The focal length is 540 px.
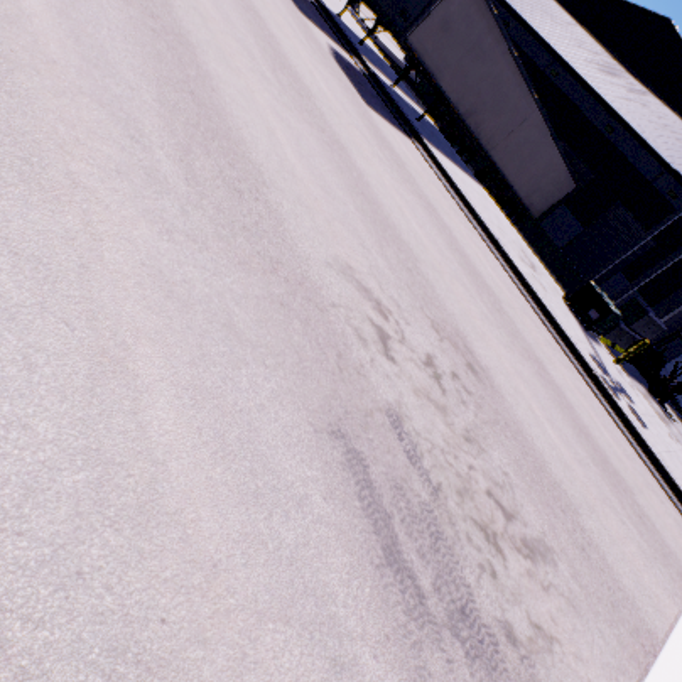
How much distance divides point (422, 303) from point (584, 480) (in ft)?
13.1

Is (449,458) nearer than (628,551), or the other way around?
(449,458)

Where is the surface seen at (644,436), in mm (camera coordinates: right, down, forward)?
(7669, 2450, 13547)

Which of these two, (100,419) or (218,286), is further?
(218,286)

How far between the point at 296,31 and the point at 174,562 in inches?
658

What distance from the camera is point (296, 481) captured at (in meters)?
3.90

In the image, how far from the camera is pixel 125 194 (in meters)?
4.75

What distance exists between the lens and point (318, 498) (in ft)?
12.9

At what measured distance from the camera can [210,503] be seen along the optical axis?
3.24m

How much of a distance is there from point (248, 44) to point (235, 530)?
35.1 feet

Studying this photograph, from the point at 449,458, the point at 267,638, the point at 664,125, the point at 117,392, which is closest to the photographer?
the point at 267,638

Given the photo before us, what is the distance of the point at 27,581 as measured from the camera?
229 centimetres

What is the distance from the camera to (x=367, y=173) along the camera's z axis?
11508mm

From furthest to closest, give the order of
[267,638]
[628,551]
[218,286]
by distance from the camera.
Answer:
1. [628,551]
2. [218,286]
3. [267,638]

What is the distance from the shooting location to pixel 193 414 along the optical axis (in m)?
3.62

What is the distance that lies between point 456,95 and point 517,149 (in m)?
5.38

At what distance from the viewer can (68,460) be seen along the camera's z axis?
2789 millimetres

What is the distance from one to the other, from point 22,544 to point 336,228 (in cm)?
634

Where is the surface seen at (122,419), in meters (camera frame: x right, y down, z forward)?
(-1.31, 0.48, 3.19)

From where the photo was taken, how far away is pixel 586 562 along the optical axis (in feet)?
22.0

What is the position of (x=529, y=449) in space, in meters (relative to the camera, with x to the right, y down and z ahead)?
(2.77, 1.62, 7.85)

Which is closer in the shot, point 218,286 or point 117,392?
point 117,392

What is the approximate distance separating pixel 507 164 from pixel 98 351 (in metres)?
25.2
